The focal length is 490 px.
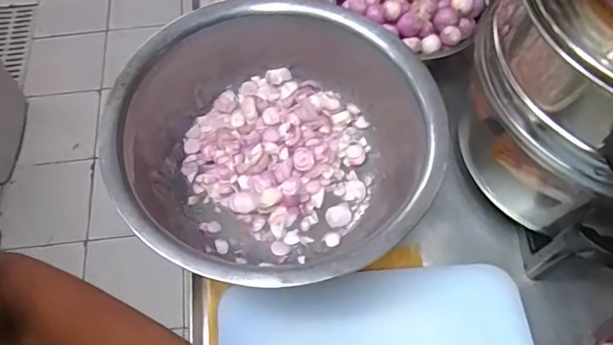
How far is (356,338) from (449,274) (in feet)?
0.434

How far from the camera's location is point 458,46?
27.25 inches

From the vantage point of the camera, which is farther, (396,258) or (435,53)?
(435,53)

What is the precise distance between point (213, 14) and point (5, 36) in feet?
5.921

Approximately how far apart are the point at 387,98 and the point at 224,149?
0.234m

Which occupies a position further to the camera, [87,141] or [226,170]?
[87,141]

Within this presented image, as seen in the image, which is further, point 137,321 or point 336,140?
point 336,140

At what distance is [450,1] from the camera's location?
0.708 meters

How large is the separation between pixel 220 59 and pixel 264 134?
0.123 m

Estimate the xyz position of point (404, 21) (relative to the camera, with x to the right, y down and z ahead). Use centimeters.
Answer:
(13.4, -20.6, 68.7)

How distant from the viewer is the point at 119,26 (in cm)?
200.8

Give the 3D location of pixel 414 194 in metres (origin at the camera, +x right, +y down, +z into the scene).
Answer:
(0.112, 0.023, 0.515)

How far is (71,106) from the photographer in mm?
1801

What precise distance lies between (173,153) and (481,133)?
0.408m

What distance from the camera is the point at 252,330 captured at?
0.583 m

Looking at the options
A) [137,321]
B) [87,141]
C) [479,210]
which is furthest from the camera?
[87,141]

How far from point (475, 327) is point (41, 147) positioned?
62.71 inches

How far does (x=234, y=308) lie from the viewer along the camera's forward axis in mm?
580

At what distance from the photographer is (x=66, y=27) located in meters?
1.989

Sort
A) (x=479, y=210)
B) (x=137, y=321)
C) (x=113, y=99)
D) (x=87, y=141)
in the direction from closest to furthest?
(x=137, y=321) → (x=113, y=99) → (x=479, y=210) → (x=87, y=141)

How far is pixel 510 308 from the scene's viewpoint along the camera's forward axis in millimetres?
548

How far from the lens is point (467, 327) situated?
1.820 feet

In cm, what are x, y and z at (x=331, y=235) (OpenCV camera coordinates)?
(3.1, 8.0, 61.7)
